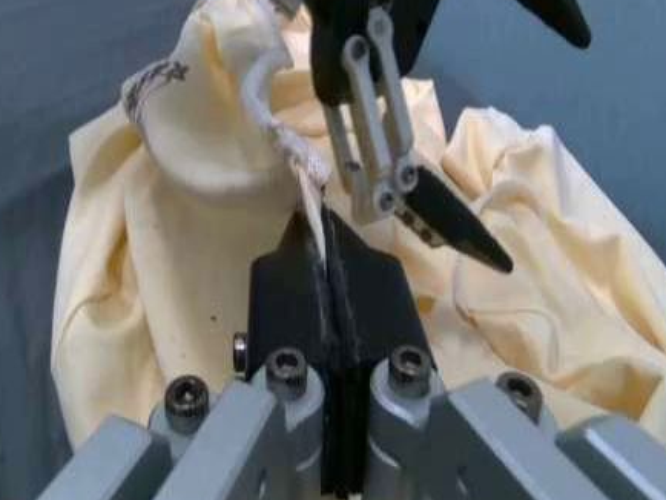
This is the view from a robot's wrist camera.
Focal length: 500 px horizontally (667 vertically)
- point [645, 63] to point [338, 439] straight line (centimeters): 56
- true distance point [65, 226] to point [309, 236] (centimeters): 21
- point [557, 89] z-depth (centimeters): 60
- farther of point [65, 226] and point [309, 236]: point [65, 226]
- closer one (point [645, 63], point [338, 439]): point [338, 439]
- depth of point [625, 186] (centimeters): 57
